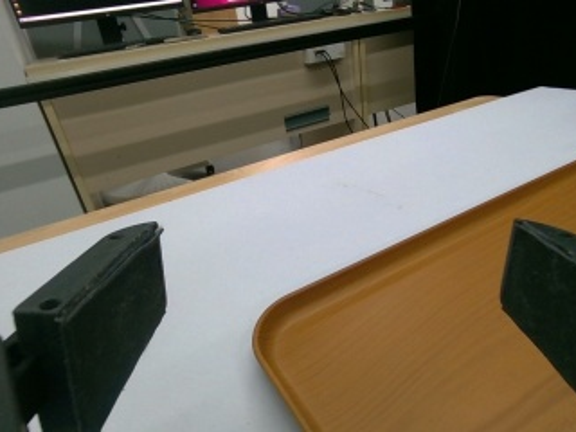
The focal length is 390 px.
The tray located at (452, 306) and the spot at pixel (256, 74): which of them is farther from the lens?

The spot at pixel (256, 74) is further.

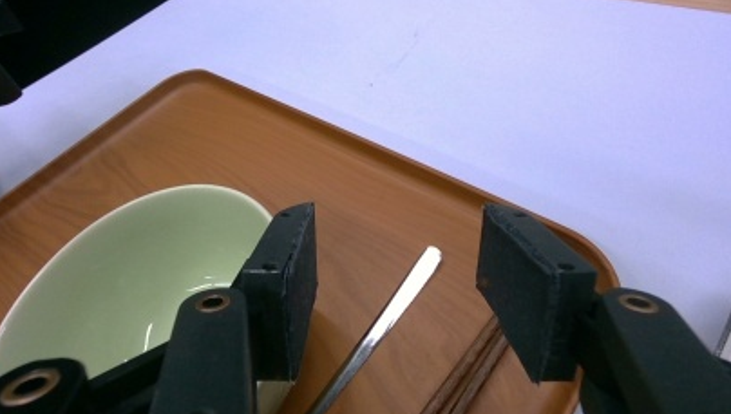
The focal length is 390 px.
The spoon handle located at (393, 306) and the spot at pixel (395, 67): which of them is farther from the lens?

The spot at pixel (395, 67) is further.

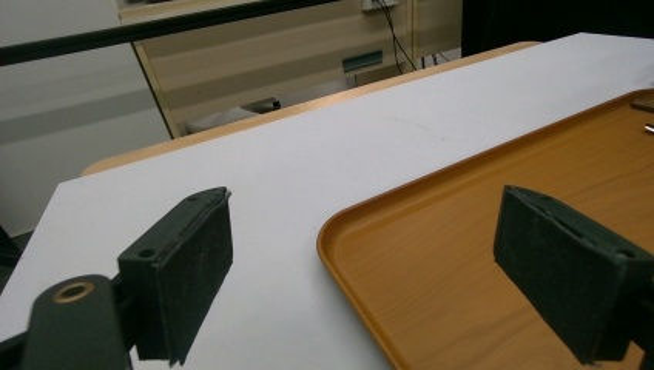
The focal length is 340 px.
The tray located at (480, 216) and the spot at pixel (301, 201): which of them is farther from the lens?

The spot at pixel (301, 201) is further.

